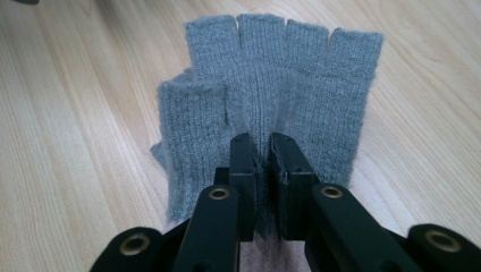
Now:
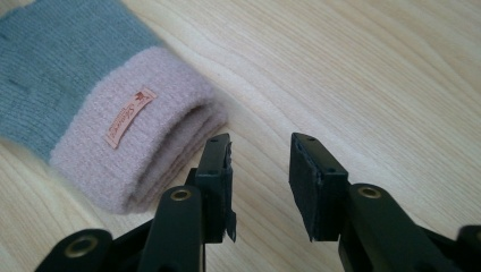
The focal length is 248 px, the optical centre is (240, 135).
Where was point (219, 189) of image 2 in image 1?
on the gripper
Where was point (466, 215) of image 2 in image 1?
out of view
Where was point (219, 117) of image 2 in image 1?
hidden
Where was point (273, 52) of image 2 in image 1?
[406, 168]
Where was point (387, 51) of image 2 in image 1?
out of view
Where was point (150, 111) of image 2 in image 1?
hidden
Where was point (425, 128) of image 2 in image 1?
out of view
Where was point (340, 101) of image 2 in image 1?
hidden
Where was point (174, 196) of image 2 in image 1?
on the gripper
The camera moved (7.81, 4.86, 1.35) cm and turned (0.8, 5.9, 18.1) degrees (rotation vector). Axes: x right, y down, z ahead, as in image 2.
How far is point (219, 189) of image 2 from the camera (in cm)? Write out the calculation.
Same point in image 1: it moves with the camera, so can't triangulate
Depth by eye ≈ 7.4 cm
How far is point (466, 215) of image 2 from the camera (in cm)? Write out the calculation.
Same point in image 1: out of view, so can't triangulate
Depth by eye ≈ 14.0 cm
